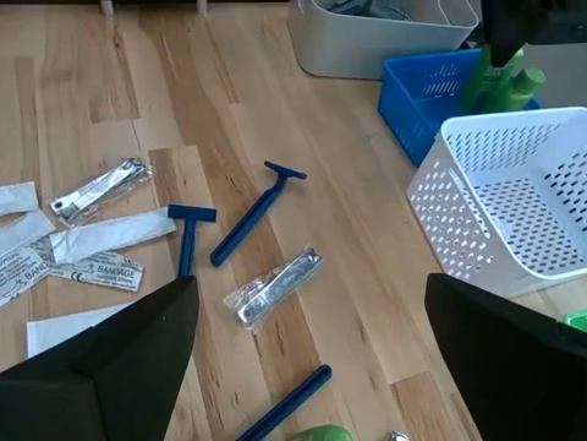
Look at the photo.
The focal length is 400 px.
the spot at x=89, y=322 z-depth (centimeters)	27
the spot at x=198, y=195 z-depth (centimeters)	34
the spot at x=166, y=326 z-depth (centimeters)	8
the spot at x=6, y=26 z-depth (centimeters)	40
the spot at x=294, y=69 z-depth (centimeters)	46
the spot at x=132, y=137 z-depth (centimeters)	36
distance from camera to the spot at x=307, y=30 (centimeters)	42
